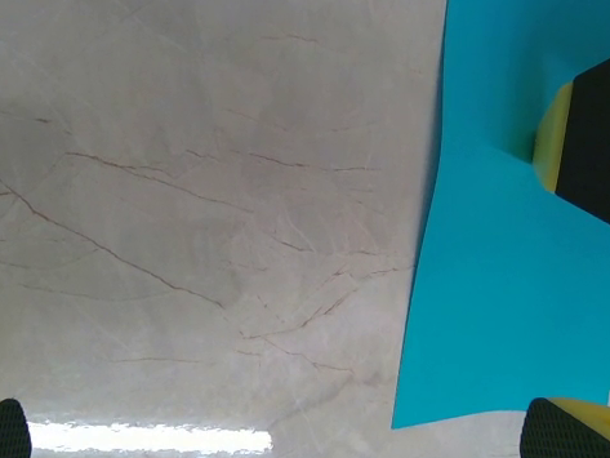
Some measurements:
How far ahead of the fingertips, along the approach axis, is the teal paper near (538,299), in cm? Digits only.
10.3

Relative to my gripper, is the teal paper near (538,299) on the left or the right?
right

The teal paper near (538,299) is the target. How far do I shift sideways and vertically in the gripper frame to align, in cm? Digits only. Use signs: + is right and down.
(10.9, 4.1)

